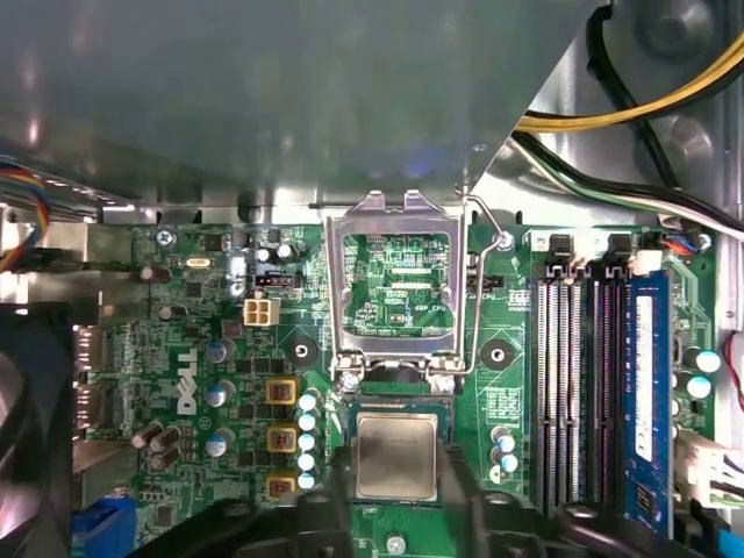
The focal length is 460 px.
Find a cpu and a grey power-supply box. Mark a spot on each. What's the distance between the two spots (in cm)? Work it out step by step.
Cpu: pixel (395, 457), depth ~ 17.0 cm
Grey power-supply box: pixel (292, 93), depth ~ 8.1 cm
Offset across the image ~ 10.1 cm
Depth offset = 17.0 - 8.1 = 8.9 cm
Straight-line distance = sqrt(offset across the image**2 + depth offset**2) = sqrt(10.1**2 + 8.9**2) = 13.5 cm
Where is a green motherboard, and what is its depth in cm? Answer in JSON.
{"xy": [209, 348], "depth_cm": 17.3}
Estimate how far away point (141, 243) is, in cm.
18.5
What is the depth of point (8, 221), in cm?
14.9
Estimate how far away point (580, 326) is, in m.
0.17
